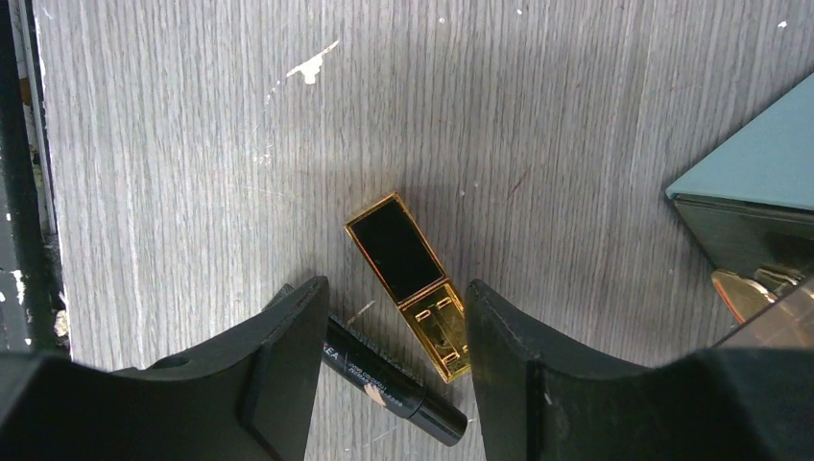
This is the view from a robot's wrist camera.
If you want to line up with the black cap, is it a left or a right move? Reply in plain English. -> Going by the photo, right.
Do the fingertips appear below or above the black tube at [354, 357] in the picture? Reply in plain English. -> In the picture, the fingertips are above the black tube at [354, 357].
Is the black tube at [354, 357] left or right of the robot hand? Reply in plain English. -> It's left for the black tube at [354, 357].
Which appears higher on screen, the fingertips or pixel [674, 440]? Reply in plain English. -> In the photo, the fingertips appear higher than pixel [674, 440].
